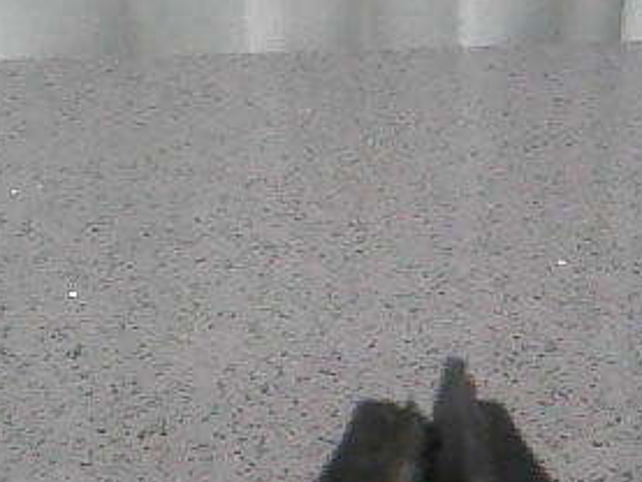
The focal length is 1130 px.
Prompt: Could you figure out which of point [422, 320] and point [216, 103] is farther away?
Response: Point [216, 103]

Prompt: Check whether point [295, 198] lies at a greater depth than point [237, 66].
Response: No

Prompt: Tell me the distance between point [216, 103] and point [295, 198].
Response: About 132 millimeters

